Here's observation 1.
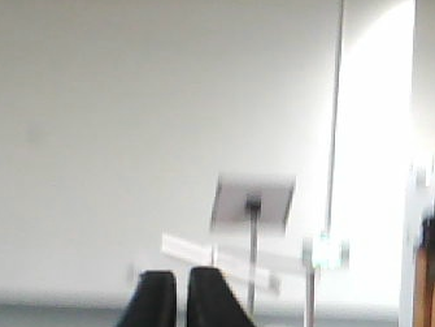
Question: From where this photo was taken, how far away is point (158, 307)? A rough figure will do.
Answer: About 4 in.

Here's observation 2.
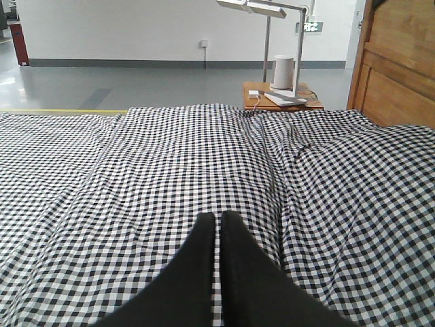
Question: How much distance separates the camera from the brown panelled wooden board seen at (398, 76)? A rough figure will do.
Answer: About 47 in.

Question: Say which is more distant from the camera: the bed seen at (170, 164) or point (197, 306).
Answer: The bed seen at (170, 164).

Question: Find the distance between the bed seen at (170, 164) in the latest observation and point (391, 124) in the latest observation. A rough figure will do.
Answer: About 33 in.

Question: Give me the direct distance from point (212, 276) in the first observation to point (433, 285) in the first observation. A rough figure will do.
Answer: About 61 in.

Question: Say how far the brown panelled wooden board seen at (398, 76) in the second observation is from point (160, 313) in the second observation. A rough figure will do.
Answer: About 53 in.

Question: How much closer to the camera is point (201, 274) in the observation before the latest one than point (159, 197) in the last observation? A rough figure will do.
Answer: 27 in.

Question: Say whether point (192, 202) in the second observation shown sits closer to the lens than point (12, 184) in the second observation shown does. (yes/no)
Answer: Yes.

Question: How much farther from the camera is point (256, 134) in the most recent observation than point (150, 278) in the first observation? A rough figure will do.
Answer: 44 in.

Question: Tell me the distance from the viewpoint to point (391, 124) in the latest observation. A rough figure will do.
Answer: About 49 in.

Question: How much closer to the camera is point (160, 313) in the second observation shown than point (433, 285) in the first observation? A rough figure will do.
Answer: 59 in.

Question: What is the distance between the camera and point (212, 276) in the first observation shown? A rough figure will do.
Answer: About 4 in.

